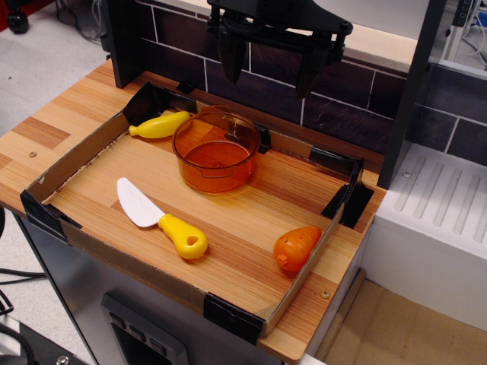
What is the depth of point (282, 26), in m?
0.315
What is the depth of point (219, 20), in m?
0.338
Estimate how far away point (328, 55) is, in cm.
33.5
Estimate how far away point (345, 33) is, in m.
0.316
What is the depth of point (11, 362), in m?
0.256
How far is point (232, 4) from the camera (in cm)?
32.3
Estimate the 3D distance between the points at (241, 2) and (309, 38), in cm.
5.5
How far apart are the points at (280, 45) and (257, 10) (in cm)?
3.4
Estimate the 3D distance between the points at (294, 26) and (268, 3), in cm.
2.4
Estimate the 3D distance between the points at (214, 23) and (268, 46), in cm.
4.3
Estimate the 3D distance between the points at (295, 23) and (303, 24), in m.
0.006
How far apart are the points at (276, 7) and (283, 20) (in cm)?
1.1
